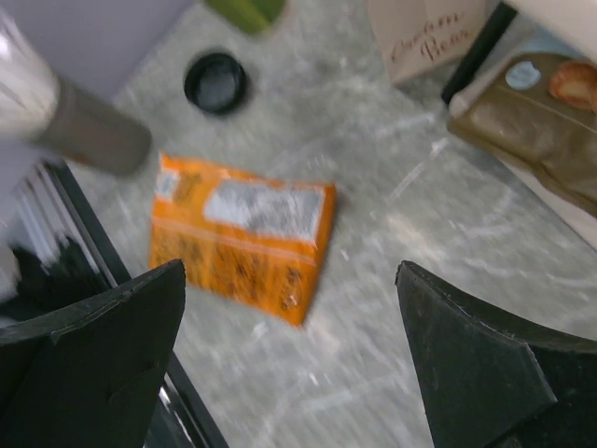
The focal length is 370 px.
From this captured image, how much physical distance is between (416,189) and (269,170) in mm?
195

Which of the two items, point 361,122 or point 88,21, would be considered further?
point 88,21

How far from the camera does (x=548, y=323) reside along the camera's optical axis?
1.105 ft

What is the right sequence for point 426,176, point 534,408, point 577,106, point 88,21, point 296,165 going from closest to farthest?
point 534,408 → point 577,106 → point 426,176 → point 296,165 → point 88,21

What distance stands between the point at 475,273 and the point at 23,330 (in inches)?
14.76

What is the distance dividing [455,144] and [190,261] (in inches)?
13.73

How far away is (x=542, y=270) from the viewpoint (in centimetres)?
34.8

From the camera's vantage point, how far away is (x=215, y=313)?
475 millimetres

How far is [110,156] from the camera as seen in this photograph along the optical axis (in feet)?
1.78

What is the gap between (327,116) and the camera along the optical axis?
0.48 metres

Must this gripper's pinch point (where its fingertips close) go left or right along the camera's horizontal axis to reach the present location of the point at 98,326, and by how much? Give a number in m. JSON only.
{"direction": "left", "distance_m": 0.044}

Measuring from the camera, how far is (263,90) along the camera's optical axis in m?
0.53

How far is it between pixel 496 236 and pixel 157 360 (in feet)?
1.15

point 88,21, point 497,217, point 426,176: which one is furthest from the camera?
point 88,21

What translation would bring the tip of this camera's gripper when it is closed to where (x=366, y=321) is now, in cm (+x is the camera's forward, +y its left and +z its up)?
(25.1, -7.2, -9.0)

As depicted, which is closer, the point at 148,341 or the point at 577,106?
the point at 148,341

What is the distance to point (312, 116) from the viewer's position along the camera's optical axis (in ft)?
1.60

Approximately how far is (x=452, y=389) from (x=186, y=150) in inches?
21.23

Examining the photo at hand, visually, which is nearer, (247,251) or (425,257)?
(425,257)

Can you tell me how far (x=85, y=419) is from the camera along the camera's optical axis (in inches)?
3.21

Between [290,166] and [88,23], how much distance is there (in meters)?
0.43

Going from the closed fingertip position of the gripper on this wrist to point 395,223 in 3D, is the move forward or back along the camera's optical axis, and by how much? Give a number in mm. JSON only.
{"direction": "forward", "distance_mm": 264}

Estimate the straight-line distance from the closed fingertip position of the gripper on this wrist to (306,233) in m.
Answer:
0.28

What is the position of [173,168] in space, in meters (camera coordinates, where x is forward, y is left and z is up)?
(0.520, 0.187, 0.076)

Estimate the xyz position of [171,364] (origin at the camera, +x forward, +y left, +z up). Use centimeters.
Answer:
(48.5, 17.9, -19.0)

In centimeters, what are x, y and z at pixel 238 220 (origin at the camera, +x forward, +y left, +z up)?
(44.6, 8.1, 0.1)

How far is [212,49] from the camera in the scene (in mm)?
537
